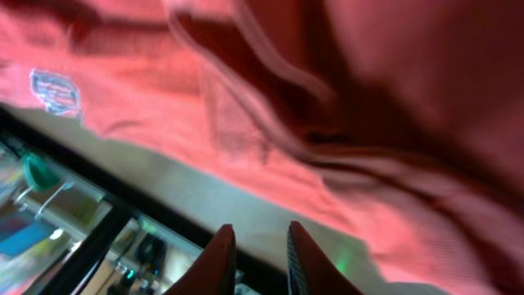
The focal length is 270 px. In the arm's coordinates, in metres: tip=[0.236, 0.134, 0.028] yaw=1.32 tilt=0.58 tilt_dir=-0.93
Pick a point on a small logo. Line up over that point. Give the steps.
Small logo: pixel (53, 90)
Where the gripper would land: (289, 173)
Error right in the image ≈ -0.147 m
Error up in the image ≈ -0.003 m
Image right, in the arm's axes = (cos(yaw), sin(yaw)) = (cos(1.32), sin(1.32)) = (0.248, 0.969)
Image up, in the arm's axes = (-sin(yaw), cos(yaw)) = (-0.969, 0.248)
Move = error right × image right + error up × image up = -0.147 × (0.248, 0.969) + (-0.003) × (-0.969, 0.248) = (-0.034, -0.143) m
Target = tip + move = (0.236, 0.134) + (-0.034, -0.143) = (0.202, -0.009) m
Length of the move = √((-0.034)² + (-0.143)²) = 0.147 m
Lined up before moving (within 0.02 m)? 0.147 ≥ 0.02, so no
